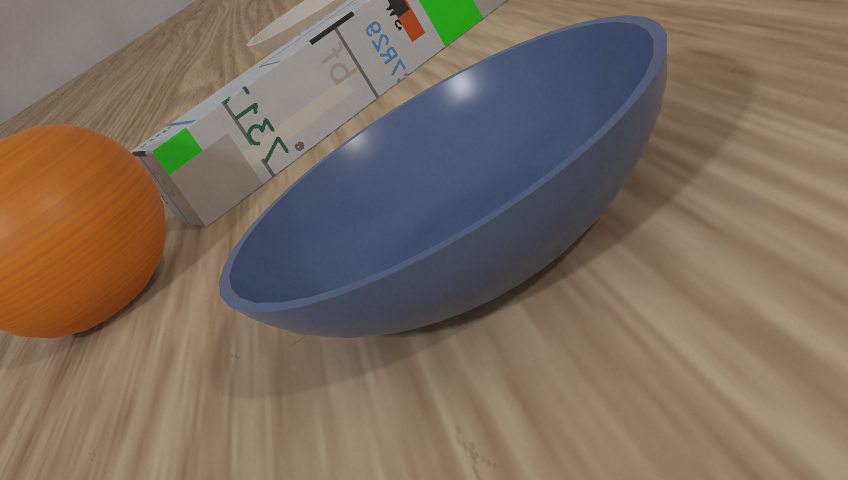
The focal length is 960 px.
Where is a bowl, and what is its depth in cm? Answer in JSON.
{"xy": [456, 184], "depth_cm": 26.8}
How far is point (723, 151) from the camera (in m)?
0.212
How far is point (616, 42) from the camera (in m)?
0.236
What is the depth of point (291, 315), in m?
0.190
